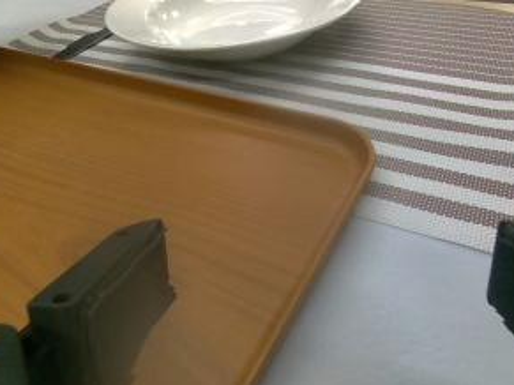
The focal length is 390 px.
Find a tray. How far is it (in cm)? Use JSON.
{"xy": [71, 150], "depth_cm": 22.4}
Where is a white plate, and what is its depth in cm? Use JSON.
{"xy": [211, 30], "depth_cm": 34.2}
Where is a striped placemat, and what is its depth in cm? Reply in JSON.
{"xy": [419, 69], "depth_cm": 27.1}
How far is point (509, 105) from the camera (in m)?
0.23
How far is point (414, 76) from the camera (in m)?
0.27
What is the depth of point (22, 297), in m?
0.15
